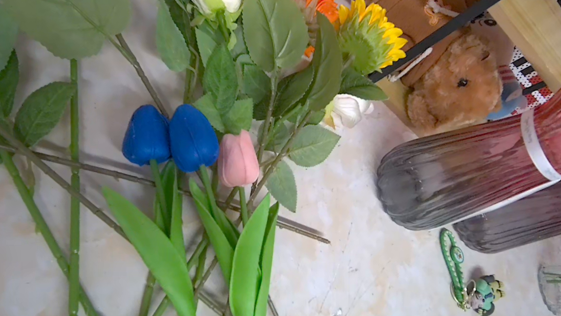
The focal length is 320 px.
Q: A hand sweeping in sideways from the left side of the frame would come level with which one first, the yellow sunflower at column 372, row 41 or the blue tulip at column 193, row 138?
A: the blue tulip
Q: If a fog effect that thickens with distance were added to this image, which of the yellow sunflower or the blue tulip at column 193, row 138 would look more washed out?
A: the yellow sunflower
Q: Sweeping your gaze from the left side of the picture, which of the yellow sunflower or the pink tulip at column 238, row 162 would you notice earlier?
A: the pink tulip
